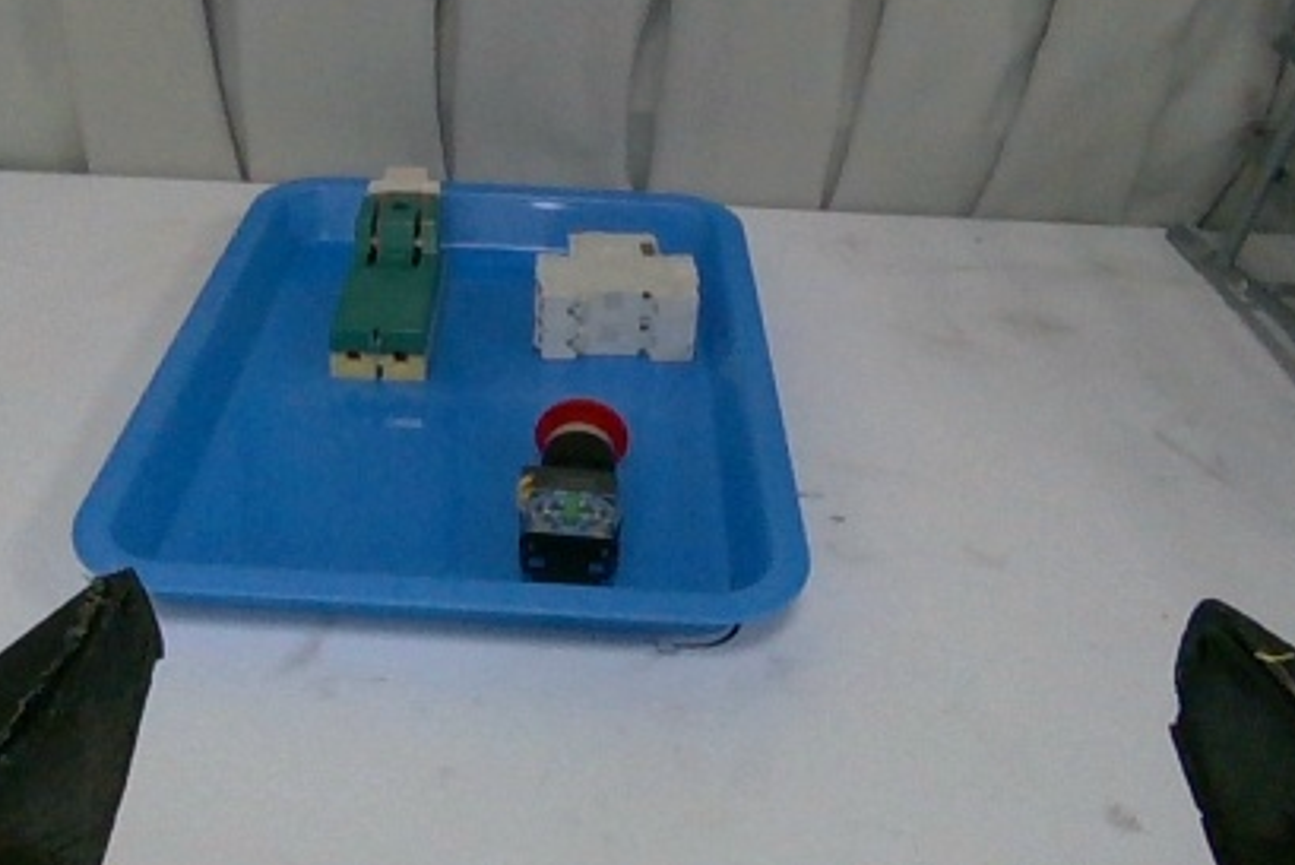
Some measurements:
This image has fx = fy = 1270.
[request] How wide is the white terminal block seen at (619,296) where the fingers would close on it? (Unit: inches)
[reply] Approx. 2.9 in
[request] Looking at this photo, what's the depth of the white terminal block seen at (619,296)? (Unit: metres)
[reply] Approx. 0.588 m
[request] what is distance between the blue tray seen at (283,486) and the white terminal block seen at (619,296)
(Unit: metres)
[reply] Approx. 0.177 m
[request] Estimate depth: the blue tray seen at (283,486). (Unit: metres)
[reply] Approx. 0.521 m
